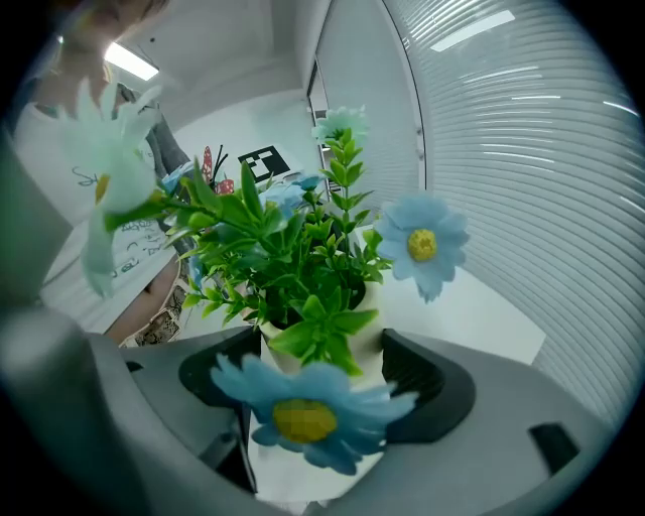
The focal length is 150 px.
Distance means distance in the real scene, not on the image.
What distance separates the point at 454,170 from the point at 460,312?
1.465ft

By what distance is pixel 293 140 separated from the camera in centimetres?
196.6

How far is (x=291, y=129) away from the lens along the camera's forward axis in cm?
188.2

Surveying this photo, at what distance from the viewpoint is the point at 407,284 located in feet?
1.212

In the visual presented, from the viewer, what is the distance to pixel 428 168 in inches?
18.50

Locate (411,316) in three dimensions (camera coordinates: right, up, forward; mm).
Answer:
(191, -133, 287)

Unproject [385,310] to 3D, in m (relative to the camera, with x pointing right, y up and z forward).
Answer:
(0.141, -0.126, 0.317)

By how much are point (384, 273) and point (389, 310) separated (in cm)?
13.2

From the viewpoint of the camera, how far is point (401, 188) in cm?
66.8

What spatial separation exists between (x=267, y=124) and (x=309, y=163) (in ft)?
2.948

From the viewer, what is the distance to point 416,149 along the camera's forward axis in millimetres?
486

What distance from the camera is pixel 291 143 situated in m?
1.983

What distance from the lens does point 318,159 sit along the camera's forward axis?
7.047 feet

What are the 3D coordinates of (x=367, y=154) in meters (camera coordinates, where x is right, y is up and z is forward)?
(0.288, 0.647, 0.860)

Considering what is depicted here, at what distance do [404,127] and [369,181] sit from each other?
0.466m

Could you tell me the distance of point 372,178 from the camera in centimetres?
90.6
